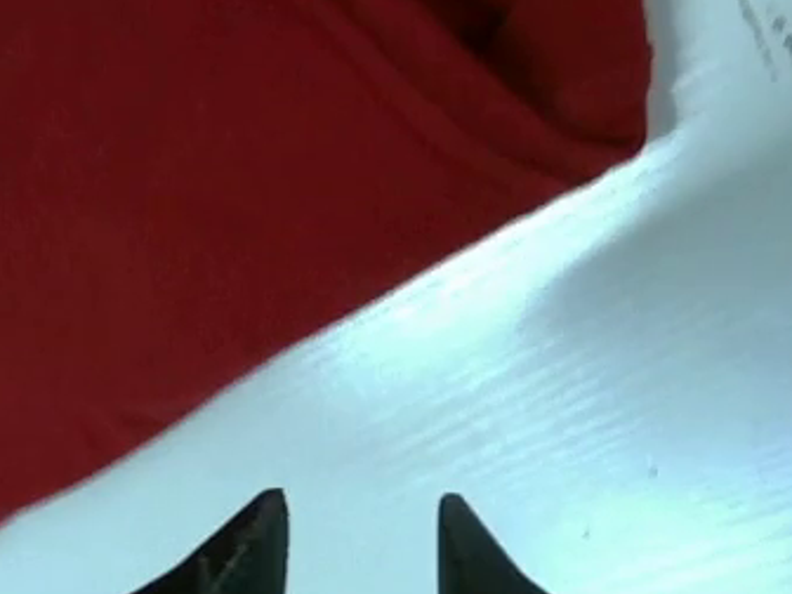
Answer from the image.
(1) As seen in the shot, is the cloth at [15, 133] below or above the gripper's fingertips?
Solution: Above
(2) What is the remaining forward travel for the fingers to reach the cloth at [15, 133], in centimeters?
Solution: 11.0 centimeters
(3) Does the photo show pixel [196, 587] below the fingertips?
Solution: Yes
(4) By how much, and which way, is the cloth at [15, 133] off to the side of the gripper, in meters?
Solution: Left: 0.087 meters
